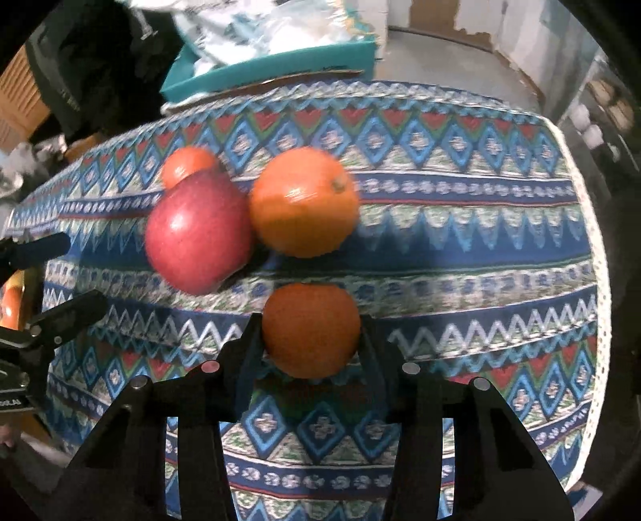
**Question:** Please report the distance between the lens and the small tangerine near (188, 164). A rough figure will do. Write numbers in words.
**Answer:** one hundred forty-seven millimetres

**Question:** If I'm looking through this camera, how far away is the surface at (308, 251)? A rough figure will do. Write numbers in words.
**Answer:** one hundred thirty-one millimetres

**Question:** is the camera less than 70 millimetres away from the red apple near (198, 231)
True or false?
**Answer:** false

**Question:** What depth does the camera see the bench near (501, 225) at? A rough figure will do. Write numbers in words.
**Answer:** one hundred forty-four millimetres

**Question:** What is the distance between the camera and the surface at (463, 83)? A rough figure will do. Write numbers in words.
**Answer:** six hundred seventy-nine millimetres

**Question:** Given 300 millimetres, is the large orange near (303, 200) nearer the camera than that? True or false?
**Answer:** true

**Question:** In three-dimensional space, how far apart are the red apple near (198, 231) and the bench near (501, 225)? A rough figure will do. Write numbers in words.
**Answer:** two hundred one millimetres

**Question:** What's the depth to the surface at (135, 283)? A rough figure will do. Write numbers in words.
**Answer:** one hundred seventy-one millimetres

